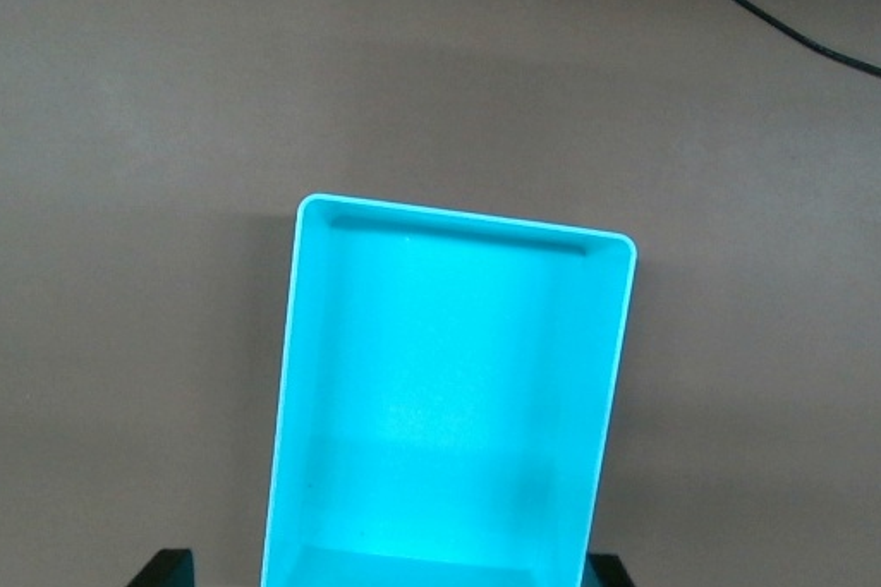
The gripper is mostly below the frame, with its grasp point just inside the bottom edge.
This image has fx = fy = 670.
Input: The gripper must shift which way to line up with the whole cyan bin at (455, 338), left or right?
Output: right
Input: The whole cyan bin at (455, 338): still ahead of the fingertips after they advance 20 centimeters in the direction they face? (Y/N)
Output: Y
